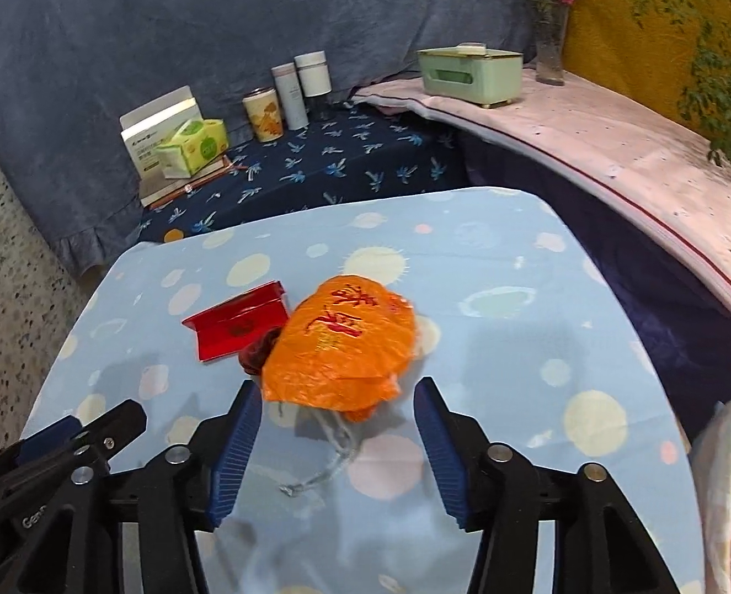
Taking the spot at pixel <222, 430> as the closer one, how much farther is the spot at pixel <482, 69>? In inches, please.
16.3
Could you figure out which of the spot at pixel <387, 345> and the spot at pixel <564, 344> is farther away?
spot at pixel <564, 344>
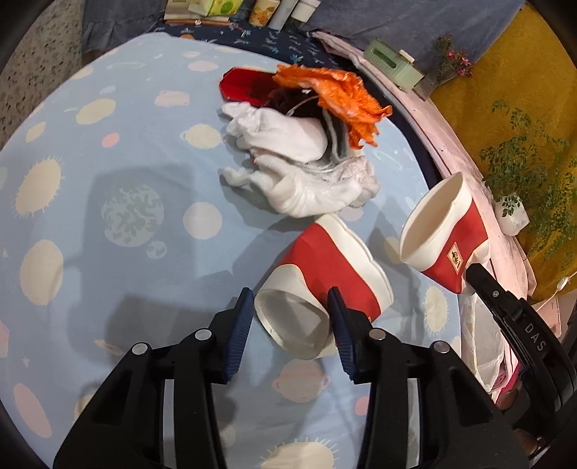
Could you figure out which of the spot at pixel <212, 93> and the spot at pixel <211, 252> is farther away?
spot at pixel <212, 93>
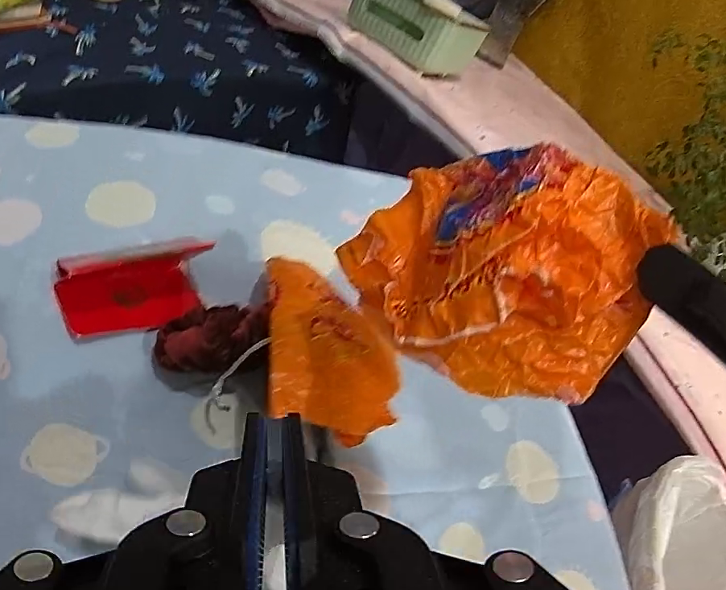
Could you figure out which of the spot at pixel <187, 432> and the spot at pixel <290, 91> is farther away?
spot at pixel <290, 91>
